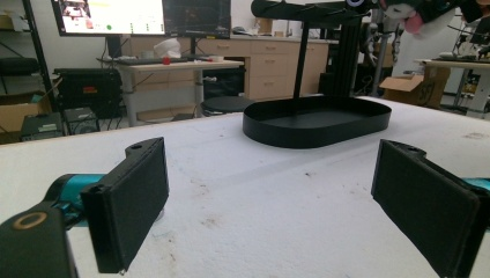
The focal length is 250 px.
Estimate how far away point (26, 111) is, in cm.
171.8
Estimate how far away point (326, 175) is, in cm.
27.5
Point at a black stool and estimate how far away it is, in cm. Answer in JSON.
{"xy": [220, 105], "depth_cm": 132.0}
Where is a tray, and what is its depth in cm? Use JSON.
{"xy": [302, 122], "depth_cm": 46.1}
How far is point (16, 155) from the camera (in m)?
0.29
